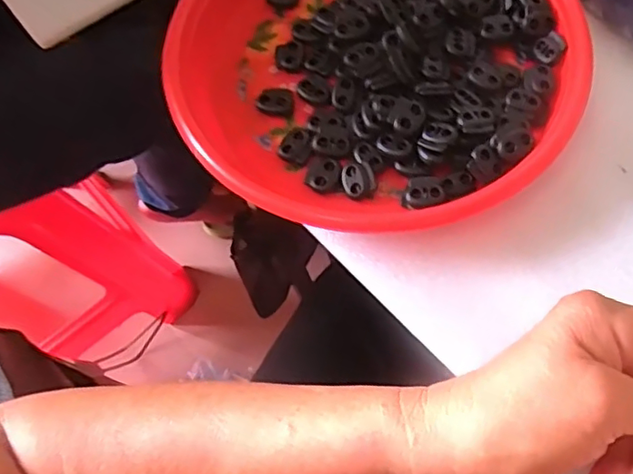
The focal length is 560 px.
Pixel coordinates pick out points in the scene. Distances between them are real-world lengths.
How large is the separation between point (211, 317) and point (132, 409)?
903mm

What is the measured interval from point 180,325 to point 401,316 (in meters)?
0.902

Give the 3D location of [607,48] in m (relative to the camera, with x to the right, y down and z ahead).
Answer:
(0.183, -0.118, 0.337)

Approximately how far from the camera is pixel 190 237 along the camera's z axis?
120.3 centimetres

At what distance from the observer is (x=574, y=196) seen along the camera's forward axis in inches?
11.97

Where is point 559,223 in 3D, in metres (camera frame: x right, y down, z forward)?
(0.138, -0.008, 0.299)

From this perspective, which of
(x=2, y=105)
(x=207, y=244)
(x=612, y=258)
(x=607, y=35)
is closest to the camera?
(x=612, y=258)

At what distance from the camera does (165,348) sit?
1134 mm

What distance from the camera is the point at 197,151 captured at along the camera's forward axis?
32.7 centimetres

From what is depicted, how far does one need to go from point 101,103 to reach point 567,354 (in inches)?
25.29

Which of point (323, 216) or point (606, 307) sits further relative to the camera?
point (323, 216)

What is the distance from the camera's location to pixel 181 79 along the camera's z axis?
0.356 meters

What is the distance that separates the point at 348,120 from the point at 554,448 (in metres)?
0.222

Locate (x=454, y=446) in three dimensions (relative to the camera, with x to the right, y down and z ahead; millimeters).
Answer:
(54, 82, 205)

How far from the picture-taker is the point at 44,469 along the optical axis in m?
0.272

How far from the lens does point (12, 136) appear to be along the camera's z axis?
680 millimetres

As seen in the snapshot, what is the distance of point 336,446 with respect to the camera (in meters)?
0.229

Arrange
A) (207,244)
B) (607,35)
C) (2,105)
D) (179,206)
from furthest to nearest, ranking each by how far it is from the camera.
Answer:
(207,244)
(179,206)
(2,105)
(607,35)

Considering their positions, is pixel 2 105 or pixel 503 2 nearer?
pixel 503 2

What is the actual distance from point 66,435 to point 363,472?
0.141m

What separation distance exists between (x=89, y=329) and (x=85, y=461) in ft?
2.655

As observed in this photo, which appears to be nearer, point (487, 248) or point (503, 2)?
point (487, 248)

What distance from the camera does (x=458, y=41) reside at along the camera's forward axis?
0.345 m
